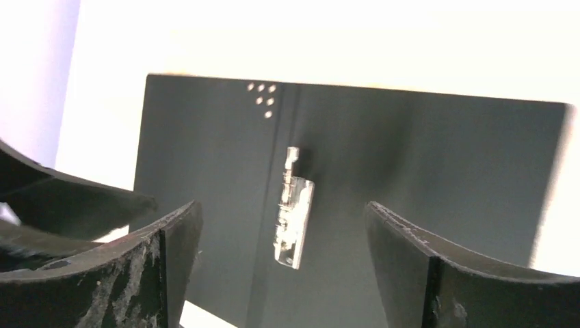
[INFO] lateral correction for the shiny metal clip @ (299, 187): 0.014 m to the right.
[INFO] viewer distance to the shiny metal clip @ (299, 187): 0.332 m.
